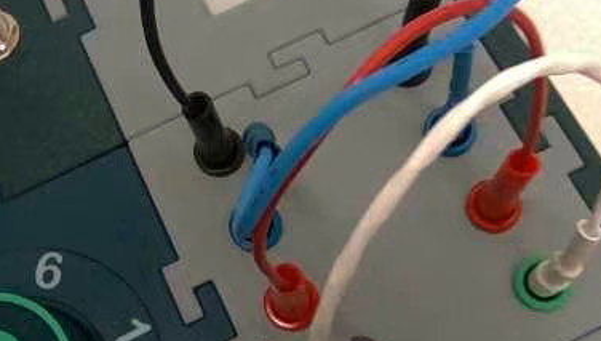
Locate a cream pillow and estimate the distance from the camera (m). Not in this picture
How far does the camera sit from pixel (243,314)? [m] 0.167 m
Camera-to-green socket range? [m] 0.158 m
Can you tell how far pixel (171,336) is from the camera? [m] 0.166 m
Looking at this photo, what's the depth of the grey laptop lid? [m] Not found
